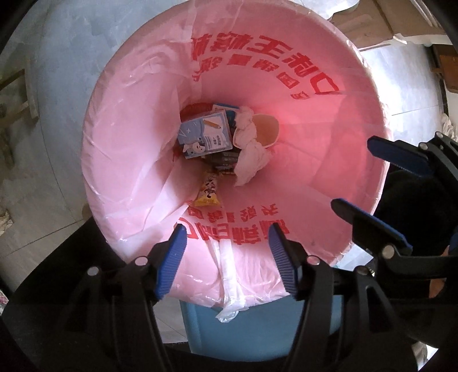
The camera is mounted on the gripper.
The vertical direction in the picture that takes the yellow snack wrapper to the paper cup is up.
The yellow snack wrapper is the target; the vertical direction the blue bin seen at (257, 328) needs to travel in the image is up.
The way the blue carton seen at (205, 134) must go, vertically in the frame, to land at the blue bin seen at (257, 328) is down.
